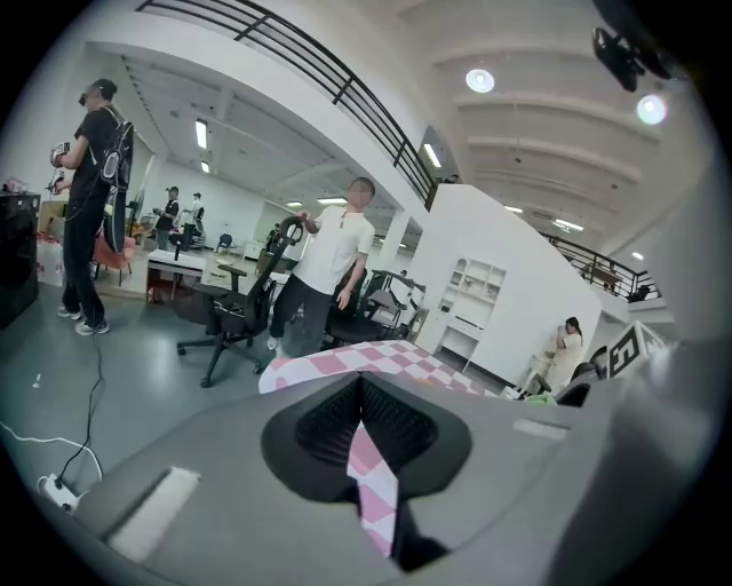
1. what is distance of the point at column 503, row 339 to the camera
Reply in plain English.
8.3 feet.
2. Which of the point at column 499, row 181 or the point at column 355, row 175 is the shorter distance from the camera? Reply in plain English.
The point at column 355, row 175 is the nearer one.
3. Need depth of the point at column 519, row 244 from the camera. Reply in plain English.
The depth is 8.2 feet.
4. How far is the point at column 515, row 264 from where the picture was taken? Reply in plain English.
It's about 8.3 feet away.
